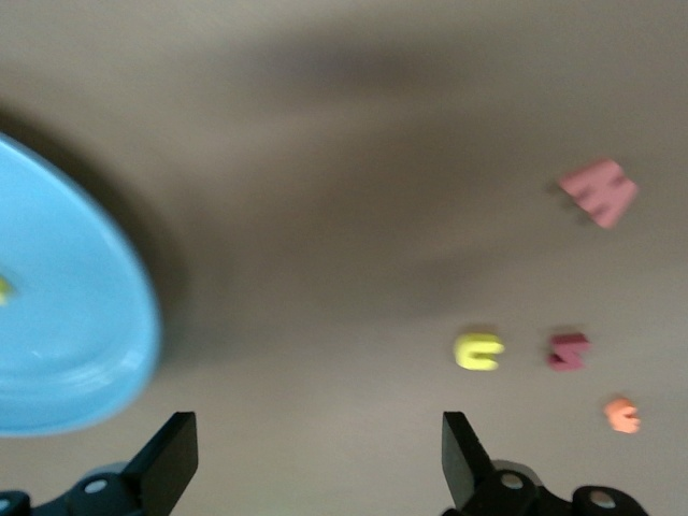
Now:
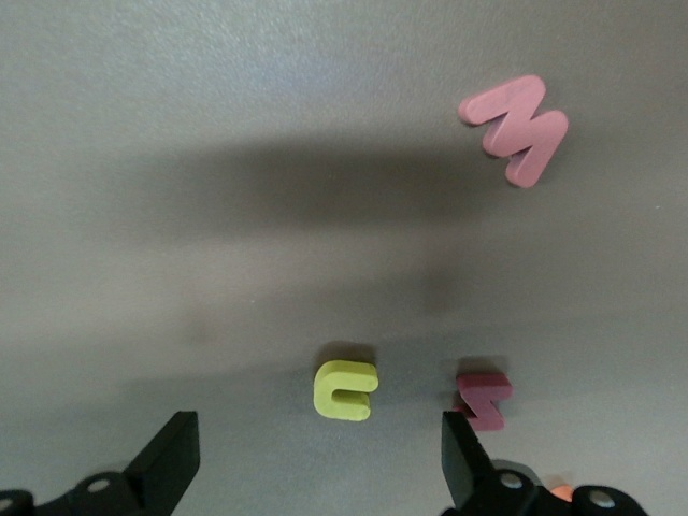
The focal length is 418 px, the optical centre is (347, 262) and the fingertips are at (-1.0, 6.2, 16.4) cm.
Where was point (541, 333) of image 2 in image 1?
[611, 308]
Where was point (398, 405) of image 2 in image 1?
[511, 357]
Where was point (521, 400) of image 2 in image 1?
[595, 349]
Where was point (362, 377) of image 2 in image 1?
[490, 345]
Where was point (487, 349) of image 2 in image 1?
[572, 320]
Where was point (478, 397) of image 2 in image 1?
[565, 350]
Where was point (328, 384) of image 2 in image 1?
[467, 349]
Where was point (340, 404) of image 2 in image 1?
[475, 360]
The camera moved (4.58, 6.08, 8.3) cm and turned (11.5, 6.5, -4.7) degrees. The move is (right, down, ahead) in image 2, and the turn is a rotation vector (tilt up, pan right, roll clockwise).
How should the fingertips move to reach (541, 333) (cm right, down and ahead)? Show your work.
Same point in image 1: (611, 308)
Lens distortion: small
Without the rotation = (611, 308) rotated by (-11.5, -6.5, 4.7) degrees = (551, 410)
Shift in y = 410 − 333 = 77 px
Pixels from centre = 410 − 262 = 148 px
Depth = (focal length × move down − pixels from centre × move ahead) ÷ shift = (418 × 6.08 − 148 × 8.3) ÷ 77 = (2541.44 − 1228.4) ÷ 77 = 1313.04 ÷ 77 = 17.1 cm
Right of the camera = (x − centre x) × depth ÷ focal length = (541 − 347) × 17.1 ÷ 418 = 7.9 cm
Down from the camera = (y − centre y) × depth ÷ focal length = (333 − 262) × 17.1 ÷ 418 = 2.9 cm
From the fingertips = (right, down, depth) − fingertips = (7.9, 2.9, 17.1) − (-1.0, 6.2, 16.4) = (8.9, -3.3, 0.7) cm
If I closed now, would that point be between the fingertips? no
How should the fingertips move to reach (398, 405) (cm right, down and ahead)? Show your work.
Same point in image 1: (511, 357)
Lens distortion: small
Without the rotation = (511, 357) rotated by (-11.5, -6.5, 4.7) degrees = (456, 457)
Shift in x = 456 − 398 = 58 px
Pixels from centre = 456 − 347 = 109 px
Depth = (focal length × move right − pixels from centre × move ahead) ÷ shift = (418 × 4.58 − 109 × 8.3) ÷ 58 = (1914.44 − 904.7) ÷ 58 = 1009.74 ÷ 58 = 17.4 cm
Right of the camera = (x − centre x) × depth ÷ focal length = (398 − 347) × 17.4 ÷ 418 = 2.1 cm
Down from the camera = (y − centre y) × depth ÷ focal length = (405 − 262) × 17.4 ÷ 418 = 6.0 cm
From the fingertips = (right, down, depth) − fingertips = (2.1, 6.0, 17.4) − (-1.0, 6.2, 16.4) = (3.1, -0.2, 1.0) cm
If I closed now, would that point be between the fingertips? maybe
